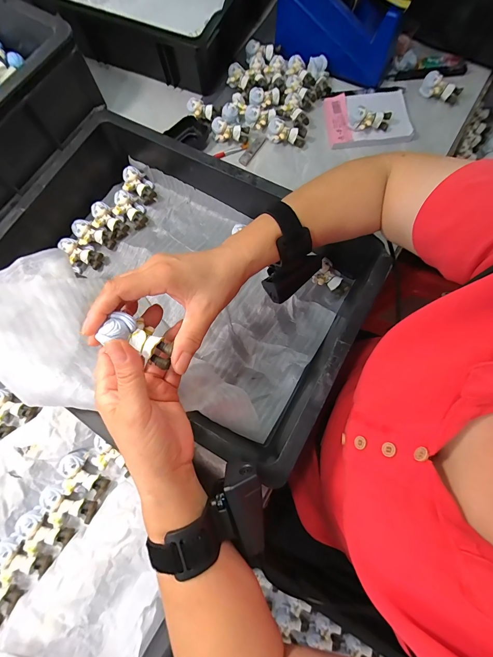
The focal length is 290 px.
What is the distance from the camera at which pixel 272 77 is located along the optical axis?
477mm

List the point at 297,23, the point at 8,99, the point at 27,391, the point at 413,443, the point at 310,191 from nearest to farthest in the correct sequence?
the point at 413,443, the point at 27,391, the point at 310,191, the point at 8,99, the point at 297,23

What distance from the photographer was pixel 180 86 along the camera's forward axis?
1.644 ft

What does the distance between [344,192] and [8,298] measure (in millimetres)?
357

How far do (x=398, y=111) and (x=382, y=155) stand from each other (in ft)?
0.715

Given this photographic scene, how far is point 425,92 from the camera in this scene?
0.432 m

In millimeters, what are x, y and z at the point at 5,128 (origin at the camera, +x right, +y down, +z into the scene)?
(-330, -274, 396)

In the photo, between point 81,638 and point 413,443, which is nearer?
point 413,443

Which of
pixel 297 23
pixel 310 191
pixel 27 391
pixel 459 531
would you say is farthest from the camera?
pixel 297 23

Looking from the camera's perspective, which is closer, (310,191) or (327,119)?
(310,191)

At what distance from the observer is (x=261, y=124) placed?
46.4 cm

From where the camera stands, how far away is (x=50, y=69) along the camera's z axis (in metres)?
0.399

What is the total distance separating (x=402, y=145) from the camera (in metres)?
0.441

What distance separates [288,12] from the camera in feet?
1.434

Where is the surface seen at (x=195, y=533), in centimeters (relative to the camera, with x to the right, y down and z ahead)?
(-3.6, 14.6, 20.6)

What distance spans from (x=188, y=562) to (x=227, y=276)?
21.9 cm

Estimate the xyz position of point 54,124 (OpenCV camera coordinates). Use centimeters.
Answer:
(-29.6, -31.4, 44.4)

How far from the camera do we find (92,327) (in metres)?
0.222

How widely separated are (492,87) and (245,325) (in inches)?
20.75

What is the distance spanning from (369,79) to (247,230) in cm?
40.5

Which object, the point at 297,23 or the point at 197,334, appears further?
the point at 297,23

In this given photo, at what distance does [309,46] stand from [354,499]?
2.096 ft

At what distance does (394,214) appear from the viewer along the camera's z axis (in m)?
0.295
